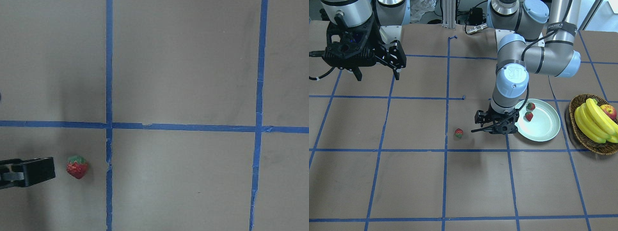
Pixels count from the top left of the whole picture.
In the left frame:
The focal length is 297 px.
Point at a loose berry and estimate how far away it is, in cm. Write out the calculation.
Position in the image: (78, 166)
Endpoints: (67, 159), (86, 172)
Size in pixels = sqrt((86 - 67)**2 + (172 - 159)**2) = 23 px
Real size ~ 3.5 cm
Depth = focal length * real size / size in pixels = 297 * 3.5 / 23 = 45.2 cm
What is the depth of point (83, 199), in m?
0.501
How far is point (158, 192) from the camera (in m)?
0.496
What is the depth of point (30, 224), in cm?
50.9
